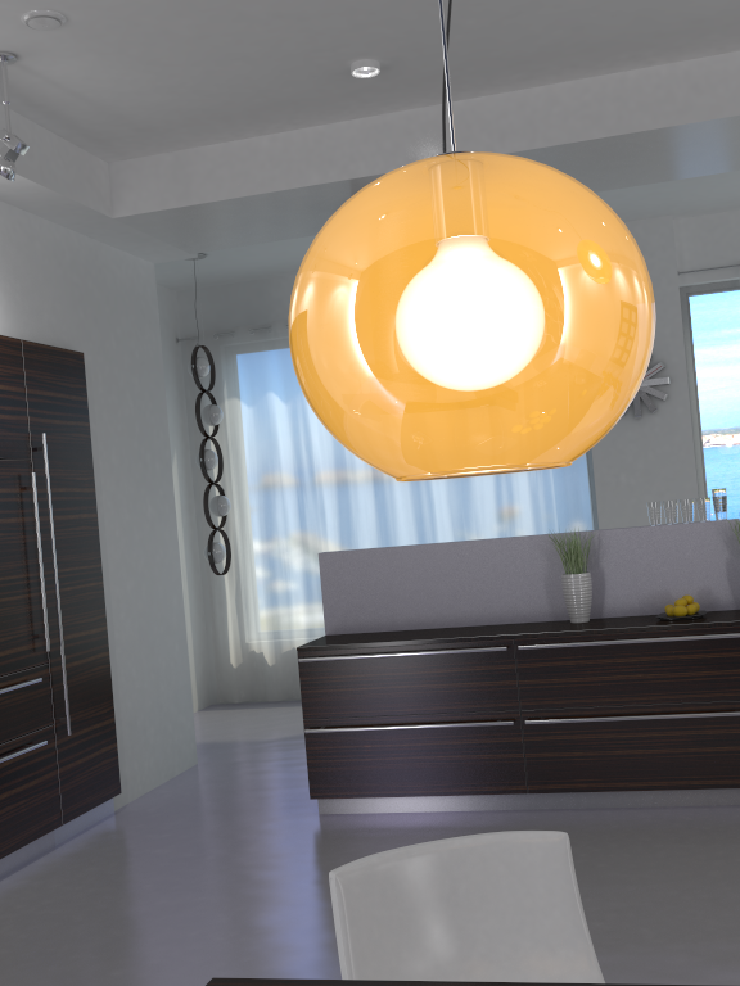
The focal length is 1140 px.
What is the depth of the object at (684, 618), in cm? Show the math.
Edges: (657, 617), (704, 617)
Real span ≈ 23.0 cm
Span in the image = 704 - 657 = 47 px
Depth = focal length · real span / span in the image = 1140 · 23.0 / 47 = 557.9 cm
